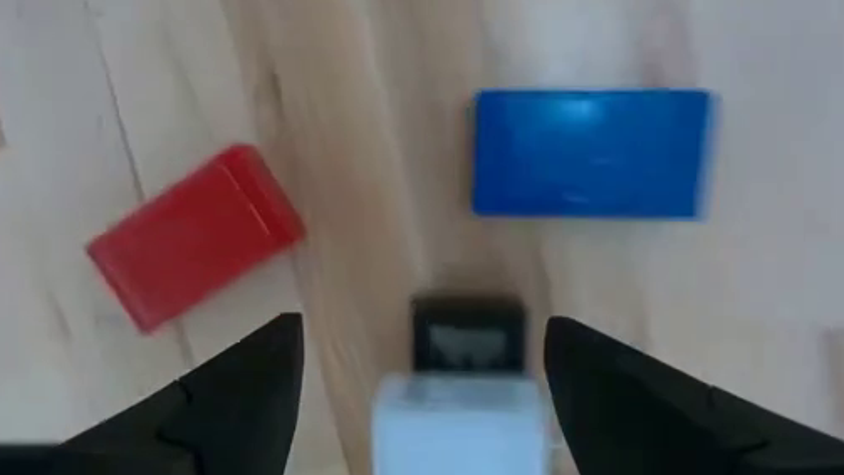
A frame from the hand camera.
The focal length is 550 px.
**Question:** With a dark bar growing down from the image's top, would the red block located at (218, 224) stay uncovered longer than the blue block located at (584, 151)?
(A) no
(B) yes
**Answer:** B

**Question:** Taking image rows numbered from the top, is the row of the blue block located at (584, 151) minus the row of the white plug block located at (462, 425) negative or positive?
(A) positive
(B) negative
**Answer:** B

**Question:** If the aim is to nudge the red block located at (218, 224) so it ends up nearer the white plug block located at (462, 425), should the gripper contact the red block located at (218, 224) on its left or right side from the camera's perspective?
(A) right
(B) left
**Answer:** B

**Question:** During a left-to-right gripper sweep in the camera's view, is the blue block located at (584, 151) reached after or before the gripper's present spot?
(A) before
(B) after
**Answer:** B

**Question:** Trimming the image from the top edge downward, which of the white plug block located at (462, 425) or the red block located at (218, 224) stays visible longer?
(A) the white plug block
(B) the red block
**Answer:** A

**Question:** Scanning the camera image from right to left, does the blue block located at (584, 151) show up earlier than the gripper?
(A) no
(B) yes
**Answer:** B

